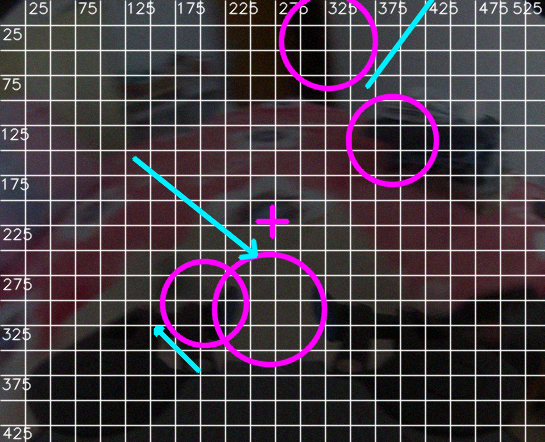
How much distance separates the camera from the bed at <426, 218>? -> The picture puts the bed at <426, 218> at a depth of 37.9 centimetres.
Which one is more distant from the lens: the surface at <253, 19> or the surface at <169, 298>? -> Looking at the surface at <253, 19> and the surface at <169, 298>, the one further back is the surface at <253, 19>.
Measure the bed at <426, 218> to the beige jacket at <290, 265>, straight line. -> The Euclidean distance from the bed at <426, 218> to the beige jacket at <290, 265> measures 25.5 centimetres.
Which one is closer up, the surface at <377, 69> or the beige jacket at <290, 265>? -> The nearer to the camera, of the surface at <377, 69> and the beige jacket at <290, 265>, is the beige jacket at <290, 265>.
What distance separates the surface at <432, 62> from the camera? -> The range from the camera to the surface at <432, 62> is 100.7 centimetres.
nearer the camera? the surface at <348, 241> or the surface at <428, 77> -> Depth-wise, of the surface at <348, 241> and the surface at <428, 77>, the nearer is the surface at <348, 241>.
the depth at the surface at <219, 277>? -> The surface at <219, 277> appears at a camera distance of 33.1 centimetres.
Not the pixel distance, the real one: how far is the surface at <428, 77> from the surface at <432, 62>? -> The direct distance between the surface at <428, 77> and the surface at <432, 62> works out to 10.8 centimetres.
